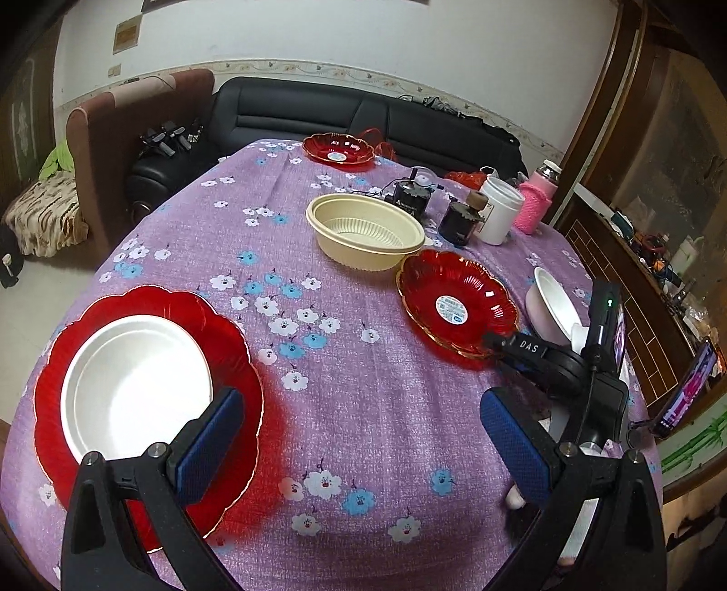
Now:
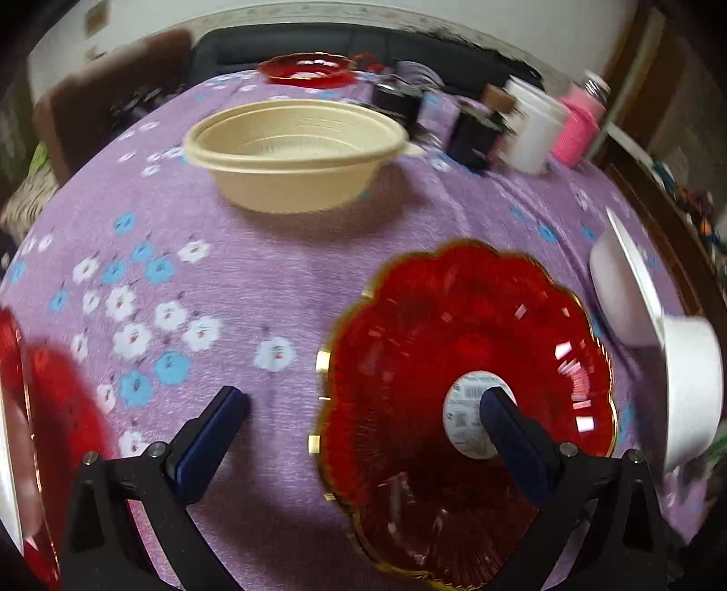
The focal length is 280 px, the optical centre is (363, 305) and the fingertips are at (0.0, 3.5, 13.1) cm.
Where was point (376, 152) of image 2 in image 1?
[412, 247]
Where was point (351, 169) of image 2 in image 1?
[400, 254]
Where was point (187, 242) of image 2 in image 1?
[305, 278]
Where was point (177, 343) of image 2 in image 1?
[316, 329]
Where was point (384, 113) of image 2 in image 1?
[408, 211]
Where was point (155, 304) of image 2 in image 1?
[295, 309]
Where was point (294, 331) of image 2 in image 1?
[377, 326]
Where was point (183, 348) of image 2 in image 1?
[321, 332]
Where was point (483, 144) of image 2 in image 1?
[463, 229]
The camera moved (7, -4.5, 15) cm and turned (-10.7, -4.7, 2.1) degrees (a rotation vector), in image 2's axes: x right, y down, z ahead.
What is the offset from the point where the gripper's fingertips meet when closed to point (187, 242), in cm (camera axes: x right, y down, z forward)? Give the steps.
In image 1: (305, 278)
Lens distortion: too large to triangulate
Estimated depth ≈ 14.8 cm
Right of the camera ≈ -11.1 cm
Down from the camera ≈ -4.0 cm
Offset = (right, down, depth) - fingertips = (-11.1, -4.0, 14.8) - (0.0, 3.5, 13.1) = (-11.1, -7.5, 1.7) cm
If I closed now, would that point be between the fingertips? no
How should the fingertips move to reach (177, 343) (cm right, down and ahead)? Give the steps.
In image 1: (316, 329)
Lens distortion: too large to triangulate
Estimated depth ≈ 11.7 cm
Right of the camera ≈ -9.3 cm
Down from the camera ≈ 1.9 cm
Offset = (right, down, depth) - fingertips = (-9.3, 1.9, 11.7) - (0.0, 3.5, 13.1) = (-9.3, -1.6, -1.4) cm
If I closed now, would that point be between the fingertips? no
